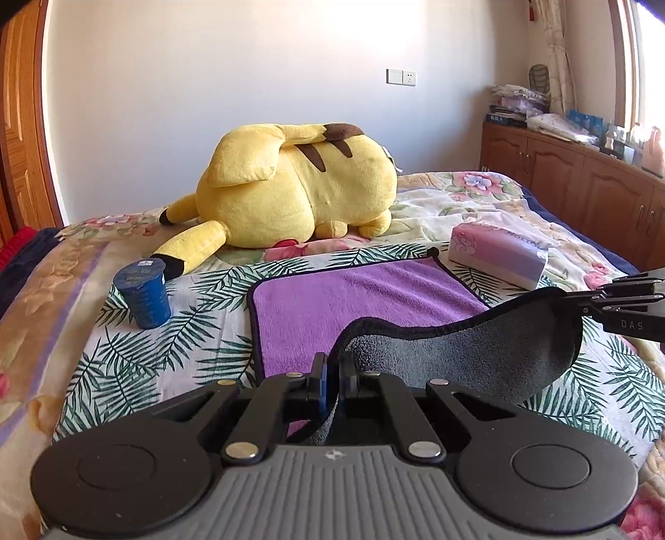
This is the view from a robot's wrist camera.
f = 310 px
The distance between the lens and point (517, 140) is 1294 millimeters.
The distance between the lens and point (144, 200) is 1285 millimeters.
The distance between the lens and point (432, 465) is 55 millimeters.
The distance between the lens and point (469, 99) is 1409 millimeters.
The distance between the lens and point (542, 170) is 1188 millimeters.
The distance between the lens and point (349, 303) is 352 millimeters.
